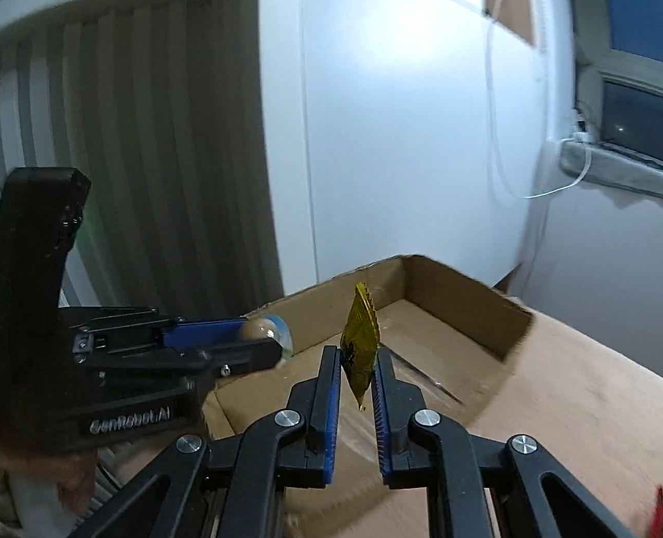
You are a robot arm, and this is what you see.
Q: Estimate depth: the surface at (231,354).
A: 14.8 centimeters
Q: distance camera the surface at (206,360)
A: 13.2 centimeters
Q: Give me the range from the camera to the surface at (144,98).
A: 25.4 centimeters
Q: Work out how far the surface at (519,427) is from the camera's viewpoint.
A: 20.3 centimeters
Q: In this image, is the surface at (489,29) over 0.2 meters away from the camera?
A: yes
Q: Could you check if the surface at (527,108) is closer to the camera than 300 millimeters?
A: no
